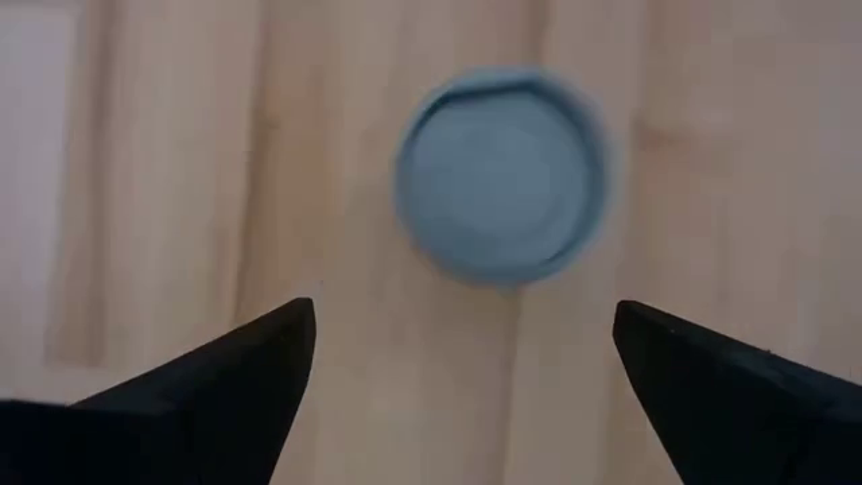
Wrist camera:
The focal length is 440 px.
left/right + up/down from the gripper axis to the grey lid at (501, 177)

Right by 11 mm, up by 29 mm

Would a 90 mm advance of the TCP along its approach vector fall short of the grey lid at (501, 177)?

No

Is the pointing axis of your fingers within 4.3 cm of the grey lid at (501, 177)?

Yes

